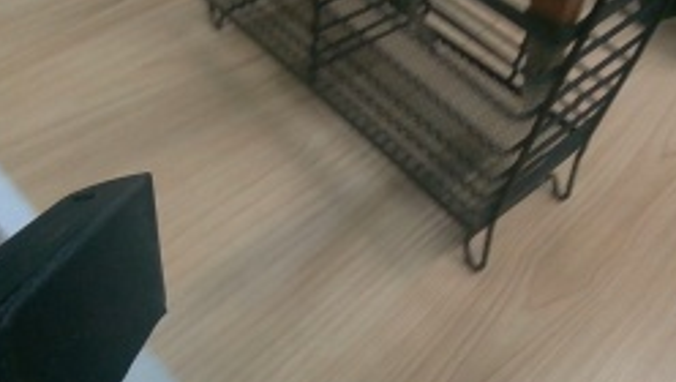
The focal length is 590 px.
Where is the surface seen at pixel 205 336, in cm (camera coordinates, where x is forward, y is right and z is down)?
(23.4, -5.1, 5.7)

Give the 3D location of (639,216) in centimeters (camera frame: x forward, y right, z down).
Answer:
(27.9, 14.7, 1.3)

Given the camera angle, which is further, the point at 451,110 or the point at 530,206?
the point at 451,110

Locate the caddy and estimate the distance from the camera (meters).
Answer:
[434,61], 0.333 meters

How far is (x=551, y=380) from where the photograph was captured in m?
0.230

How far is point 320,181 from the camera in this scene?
0.922 feet

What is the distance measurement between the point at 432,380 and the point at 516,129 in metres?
0.143

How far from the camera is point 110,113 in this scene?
11.76 inches

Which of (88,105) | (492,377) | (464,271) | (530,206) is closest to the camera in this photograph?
(492,377)

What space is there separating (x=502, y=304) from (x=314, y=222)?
0.293ft

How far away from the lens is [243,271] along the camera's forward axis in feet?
0.826

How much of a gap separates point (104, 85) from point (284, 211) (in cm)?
12.1

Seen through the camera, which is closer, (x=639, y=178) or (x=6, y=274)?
(x=6, y=274)

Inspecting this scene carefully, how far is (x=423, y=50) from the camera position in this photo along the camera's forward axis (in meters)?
0.339

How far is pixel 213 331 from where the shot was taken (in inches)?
9.29

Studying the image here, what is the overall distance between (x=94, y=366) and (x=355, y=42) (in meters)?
0.288

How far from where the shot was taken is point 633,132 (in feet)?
1.024

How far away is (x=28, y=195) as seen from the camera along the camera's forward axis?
0.268 meters
